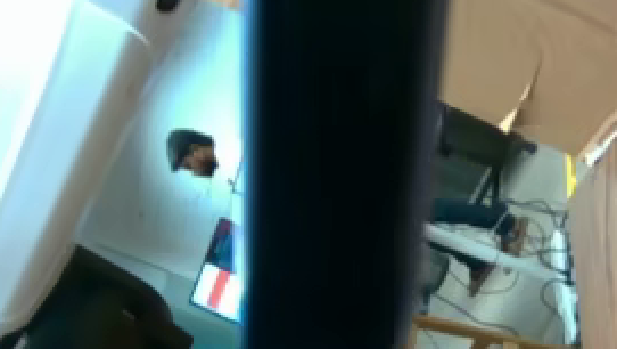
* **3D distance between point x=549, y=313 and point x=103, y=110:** 281.6 centimeters
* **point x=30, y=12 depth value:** 24.1 centimeters
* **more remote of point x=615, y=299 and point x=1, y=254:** point x=615, y=299
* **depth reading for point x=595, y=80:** 87.0 centimeters
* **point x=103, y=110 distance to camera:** 25.3 centimeters
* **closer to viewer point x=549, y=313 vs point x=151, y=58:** point x=151, y=58
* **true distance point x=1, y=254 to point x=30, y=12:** 10.3 centimeters
